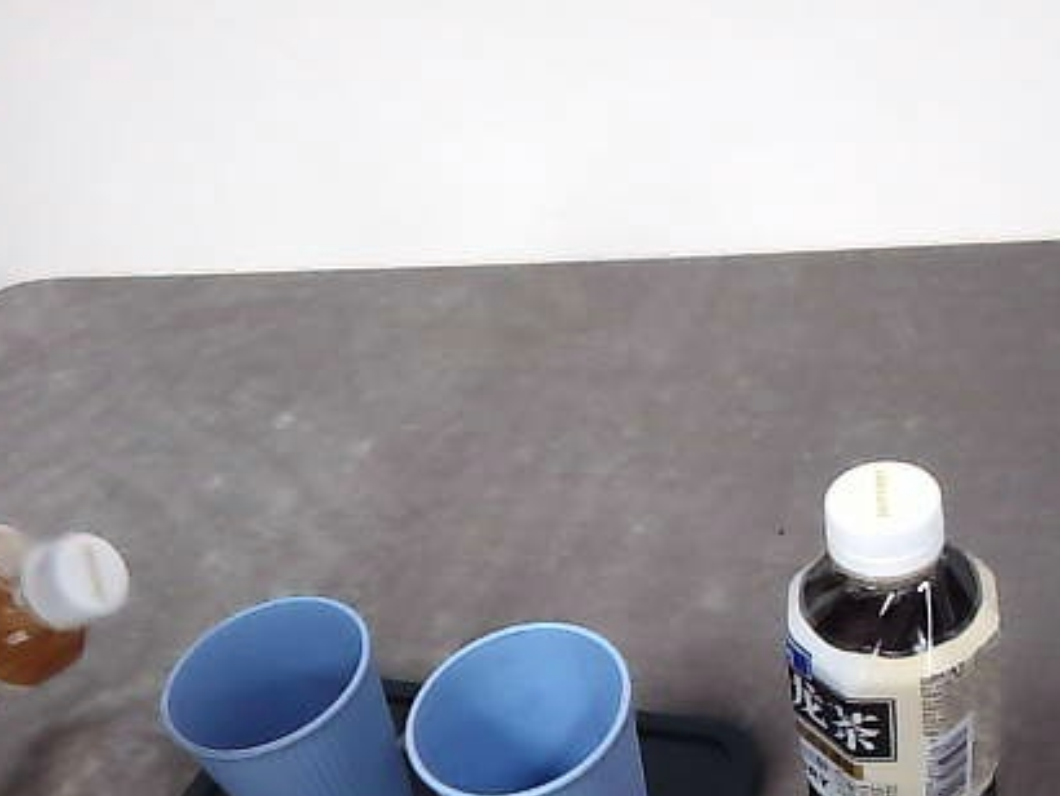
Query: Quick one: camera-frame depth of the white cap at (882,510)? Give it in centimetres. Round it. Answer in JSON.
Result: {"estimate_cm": 31}
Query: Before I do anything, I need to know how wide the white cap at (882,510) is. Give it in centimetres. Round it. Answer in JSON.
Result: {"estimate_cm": 3}
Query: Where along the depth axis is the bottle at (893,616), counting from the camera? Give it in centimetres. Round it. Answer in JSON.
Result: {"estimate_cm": 31}
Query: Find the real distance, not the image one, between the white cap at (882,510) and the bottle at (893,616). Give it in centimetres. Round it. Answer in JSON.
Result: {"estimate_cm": 3}
